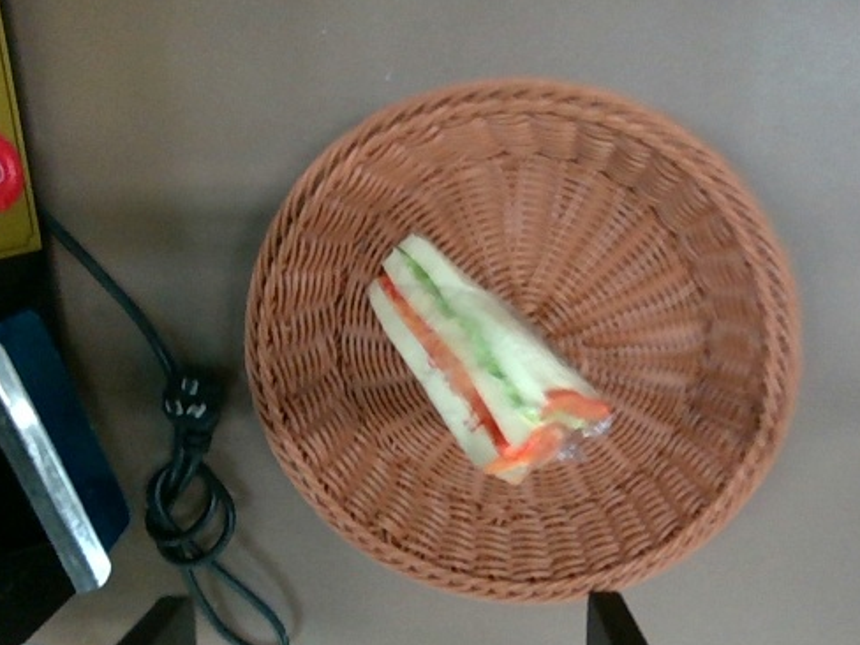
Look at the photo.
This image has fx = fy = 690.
Since the wicker basket at (696,235) won't move, the wrapped sandwich at (485,362) must go to the right in the image to meet it.
Sliding the wicker basket at (696,235) over to the wrapped sandwich at (485,362) would move it in the image in this vertical direction: down.
